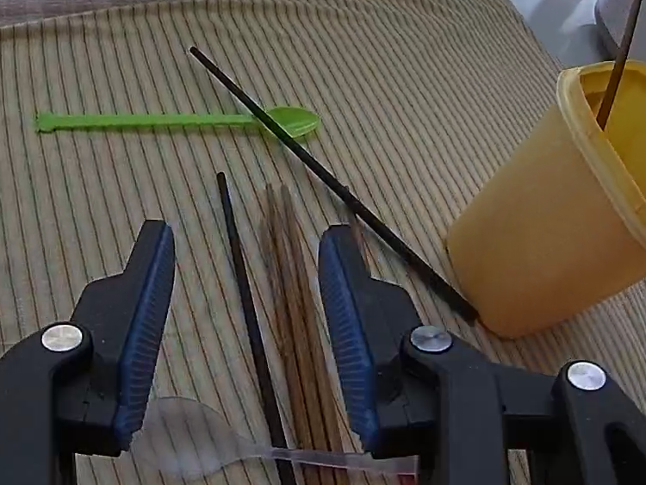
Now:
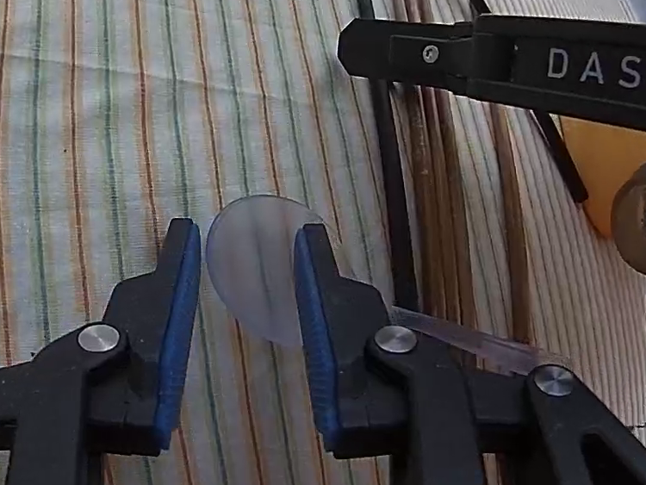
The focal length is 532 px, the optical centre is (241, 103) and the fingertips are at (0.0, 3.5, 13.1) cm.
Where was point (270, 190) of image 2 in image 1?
[170, 393]
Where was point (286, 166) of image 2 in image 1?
[179, 377]
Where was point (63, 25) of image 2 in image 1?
[32, 319]
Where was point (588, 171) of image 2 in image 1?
[478, 287]
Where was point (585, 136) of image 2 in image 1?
[475, 254]
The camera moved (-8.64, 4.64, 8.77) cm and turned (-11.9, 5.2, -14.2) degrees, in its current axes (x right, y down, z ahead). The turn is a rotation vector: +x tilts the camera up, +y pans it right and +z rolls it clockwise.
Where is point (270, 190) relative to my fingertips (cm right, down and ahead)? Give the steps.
Match in image 1: (170, 393)
Lens distortion: too large to triangulate
Estimated depth ≈ 14.4 cm
Right of the camera = (x - centre x) × depth / focal length = (270 - 241) × 14.4 / 532 = 0.8 cm
Down from the camera = (y - centre y) × depth / focal length = (190 - 103) × 14.4 / 532 = 2.4 cm
Offset = (right, down, depth) - fingertips = (0.8, 2.4, 14.4) - (0.0, 3.5, 13.1) = (0.8, -1.1, 1.3) cm
Between the fingers? no
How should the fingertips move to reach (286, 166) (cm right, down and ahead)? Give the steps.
Match in image 1: (179, 377)
Lens distortion: too large to triangulate
Estimated depth ≈ 15.0 cm
Right of the camera = (x - centre x) × depth / focal length = (286 - 241) × 15.0 / 532 = 1.3 cm
Down from the camera = (y - centre y) × depth / focal length = (166 - 103) × 15.0 / 532 = 1.8 cm
Offset = (right, down, depth) - fingertips = (1.3, 1.8, 15.0) - (0.0, 3.5, 13.1) = (1.3, -1.7, 1.9) cm
Between the fingers? no
